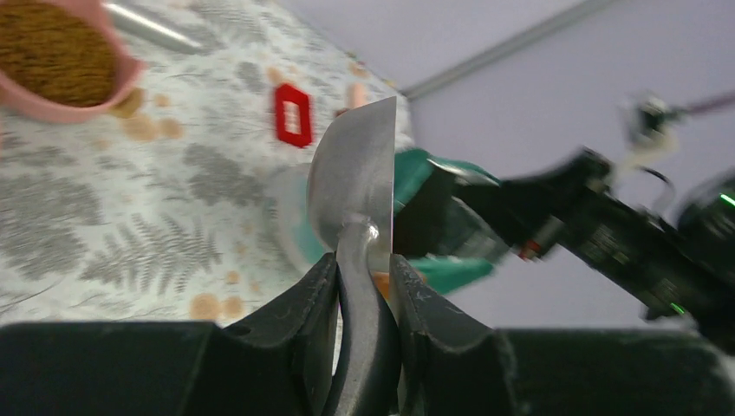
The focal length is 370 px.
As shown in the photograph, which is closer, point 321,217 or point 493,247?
point 321,217

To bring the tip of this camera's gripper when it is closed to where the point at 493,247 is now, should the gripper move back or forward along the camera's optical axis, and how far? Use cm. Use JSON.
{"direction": "forward", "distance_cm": 20.6}

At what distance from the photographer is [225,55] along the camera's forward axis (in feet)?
1.95

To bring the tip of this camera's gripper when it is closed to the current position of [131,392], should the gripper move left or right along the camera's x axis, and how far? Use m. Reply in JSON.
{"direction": "left", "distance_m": 0.017}

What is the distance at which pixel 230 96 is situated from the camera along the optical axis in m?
0.58

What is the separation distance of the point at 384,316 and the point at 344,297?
1.5cm

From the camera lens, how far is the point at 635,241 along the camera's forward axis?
0.29m

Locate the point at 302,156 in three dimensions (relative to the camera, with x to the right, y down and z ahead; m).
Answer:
(-0.123, -0.101, 0.680)

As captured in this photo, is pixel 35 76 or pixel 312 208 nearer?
pixel 312 208

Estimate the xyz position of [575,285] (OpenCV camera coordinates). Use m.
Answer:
(0.458, 0.164, 0.824)

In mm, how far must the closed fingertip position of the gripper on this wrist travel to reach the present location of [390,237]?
14

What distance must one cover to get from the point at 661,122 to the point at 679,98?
26.37 inches

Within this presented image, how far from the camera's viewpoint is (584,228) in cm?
30.0

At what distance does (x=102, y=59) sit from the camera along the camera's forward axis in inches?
15.52

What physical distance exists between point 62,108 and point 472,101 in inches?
35.90

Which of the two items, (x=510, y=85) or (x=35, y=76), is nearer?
(x=35, y=76)

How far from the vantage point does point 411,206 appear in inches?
13.26

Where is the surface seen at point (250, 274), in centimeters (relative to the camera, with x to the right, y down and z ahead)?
(-17.0, 8.9, 52.9)

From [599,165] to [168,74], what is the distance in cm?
52.3

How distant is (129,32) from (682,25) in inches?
39.90

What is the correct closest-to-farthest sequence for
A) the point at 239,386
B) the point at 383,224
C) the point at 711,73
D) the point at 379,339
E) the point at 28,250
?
the point at 239,386, the point at 379,339, the point at 383,224, the point at 28,250, the point at 711,73

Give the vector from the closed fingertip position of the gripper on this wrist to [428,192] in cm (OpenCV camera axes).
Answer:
(5.7, -3.6, 19.4)

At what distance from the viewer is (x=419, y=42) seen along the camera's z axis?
3.079 feet

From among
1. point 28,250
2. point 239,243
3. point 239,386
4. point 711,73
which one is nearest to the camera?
point 239,386

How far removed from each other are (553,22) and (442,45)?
0.884 ft

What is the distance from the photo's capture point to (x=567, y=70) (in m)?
0.89

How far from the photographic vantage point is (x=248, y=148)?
0.58m
